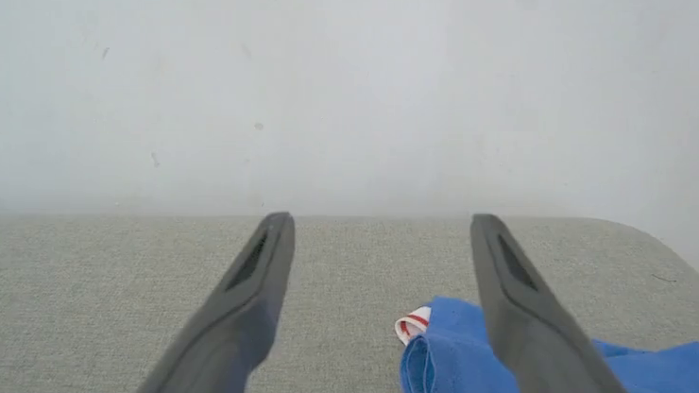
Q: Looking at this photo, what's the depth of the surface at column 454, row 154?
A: The depth is 57.4 centimetres.
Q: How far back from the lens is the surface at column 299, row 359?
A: Roughly 31.0 centimetres.
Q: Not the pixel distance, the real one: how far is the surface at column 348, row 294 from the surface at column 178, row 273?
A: Straight line: 13.6 centimetres.
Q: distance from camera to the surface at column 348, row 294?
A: 36.6 centimetres.
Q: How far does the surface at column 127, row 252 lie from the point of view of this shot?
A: I'd say 40.5 centimetres.
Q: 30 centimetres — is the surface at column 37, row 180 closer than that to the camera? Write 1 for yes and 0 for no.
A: 0
